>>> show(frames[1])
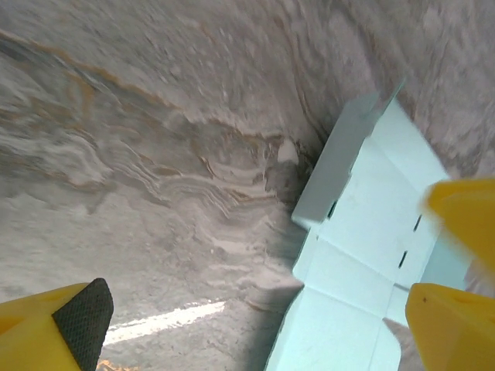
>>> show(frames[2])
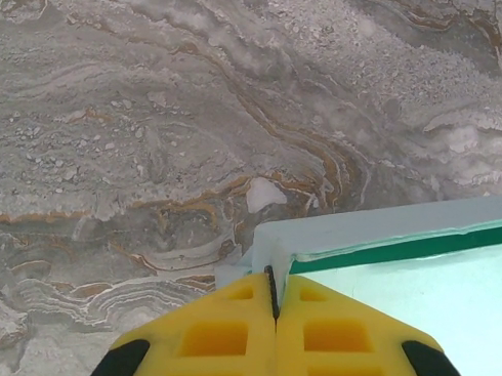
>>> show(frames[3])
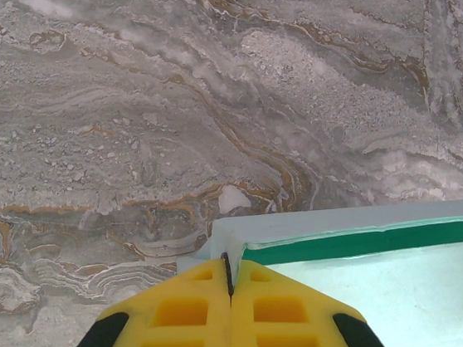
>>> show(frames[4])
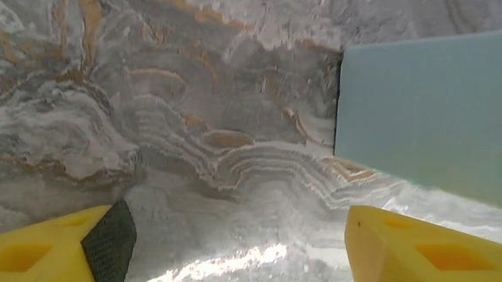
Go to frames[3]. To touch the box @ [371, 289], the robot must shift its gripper 2.3 in right, 1.3 in down and 1.1 in forward.
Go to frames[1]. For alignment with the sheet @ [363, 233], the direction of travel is right.
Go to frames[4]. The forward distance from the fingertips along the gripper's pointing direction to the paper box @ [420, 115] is 0.4 in.
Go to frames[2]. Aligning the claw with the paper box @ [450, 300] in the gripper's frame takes 2.3 in right and 1.1 in down.
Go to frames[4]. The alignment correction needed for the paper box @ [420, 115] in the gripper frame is 2.0 in right and 1.1 in up.
